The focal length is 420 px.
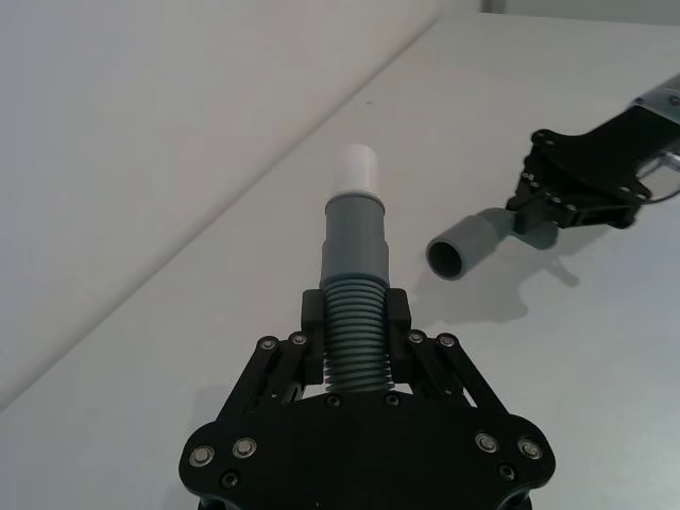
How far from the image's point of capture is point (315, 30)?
1.682 feet

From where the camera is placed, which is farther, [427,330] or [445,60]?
[445,60]

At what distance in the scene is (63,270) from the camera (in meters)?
0.364

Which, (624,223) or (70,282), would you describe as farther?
(70,282)

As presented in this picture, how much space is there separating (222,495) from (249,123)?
44.7 cm

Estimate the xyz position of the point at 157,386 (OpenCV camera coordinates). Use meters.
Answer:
(-0.149, 0.107, 0.341)

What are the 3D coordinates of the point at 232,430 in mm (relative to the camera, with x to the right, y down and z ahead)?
(-26, 43, 102)

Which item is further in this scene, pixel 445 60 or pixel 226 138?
pixel 445 60

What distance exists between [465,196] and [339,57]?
0.287 meters

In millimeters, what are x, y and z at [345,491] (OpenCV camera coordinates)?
(1, 50, 87)

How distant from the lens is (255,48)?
443 millimetres

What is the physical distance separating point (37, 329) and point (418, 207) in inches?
14.62

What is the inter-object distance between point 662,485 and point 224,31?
0.494 meters

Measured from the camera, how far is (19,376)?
0.370 meters

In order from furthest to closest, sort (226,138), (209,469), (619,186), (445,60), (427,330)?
(445,60) > (226,138) > (427,330) > (619,186) > (209,469)

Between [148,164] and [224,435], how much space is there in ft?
1.154

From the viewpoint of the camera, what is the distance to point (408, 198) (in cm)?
44.1

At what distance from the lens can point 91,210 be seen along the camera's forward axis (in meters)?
0.365

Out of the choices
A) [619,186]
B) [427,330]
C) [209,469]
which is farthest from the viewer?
[427,330]

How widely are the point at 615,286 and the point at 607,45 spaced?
423mm

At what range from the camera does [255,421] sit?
4.11 inches

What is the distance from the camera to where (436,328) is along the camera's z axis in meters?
0.338

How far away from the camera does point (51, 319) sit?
37.3 cm
